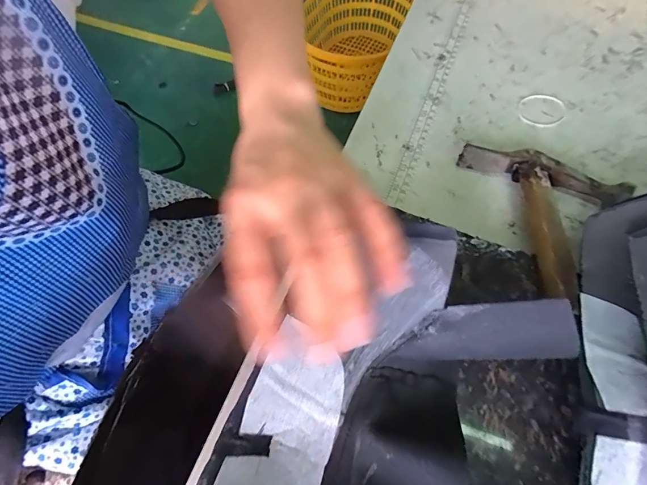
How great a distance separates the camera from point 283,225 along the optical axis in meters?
0.174

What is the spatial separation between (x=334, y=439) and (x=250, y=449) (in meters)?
0.052

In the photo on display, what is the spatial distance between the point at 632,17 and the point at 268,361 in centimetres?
60.4

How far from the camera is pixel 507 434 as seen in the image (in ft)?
0.744

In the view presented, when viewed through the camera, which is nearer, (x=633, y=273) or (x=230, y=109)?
(x=633, y=273)

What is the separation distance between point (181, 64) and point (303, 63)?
4.483 ft

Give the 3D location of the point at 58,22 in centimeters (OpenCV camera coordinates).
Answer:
(-13.4, -11.1, 17.6)

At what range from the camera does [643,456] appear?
0.188 meters

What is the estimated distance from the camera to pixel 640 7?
456 millimetres

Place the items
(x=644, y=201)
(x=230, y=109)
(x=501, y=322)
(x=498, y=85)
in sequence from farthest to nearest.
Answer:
(x=230, y=109), (x=498, y=85), (x=644, y=201), (x=501, y=322)

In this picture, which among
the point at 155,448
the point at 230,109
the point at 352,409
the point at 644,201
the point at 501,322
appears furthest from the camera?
the point at 230,109

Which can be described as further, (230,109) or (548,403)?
(230,109)

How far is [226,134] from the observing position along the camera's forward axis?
1378 millimetres

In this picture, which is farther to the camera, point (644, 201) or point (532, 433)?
point (644, 201)

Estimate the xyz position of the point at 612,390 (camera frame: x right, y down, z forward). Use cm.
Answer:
(16.9, 8.7, 20.4)

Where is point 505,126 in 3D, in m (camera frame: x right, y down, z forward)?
(0.192, -0.122, 0.366)

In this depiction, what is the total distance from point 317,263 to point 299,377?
0.310 feet

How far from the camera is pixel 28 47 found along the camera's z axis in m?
0.165

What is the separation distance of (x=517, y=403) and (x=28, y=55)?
1.126 feet

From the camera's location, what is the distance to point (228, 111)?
54.46 inches

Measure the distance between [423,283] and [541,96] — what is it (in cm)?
31.5

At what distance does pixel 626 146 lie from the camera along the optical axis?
0.353 meters

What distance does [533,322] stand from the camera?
0.187 metres
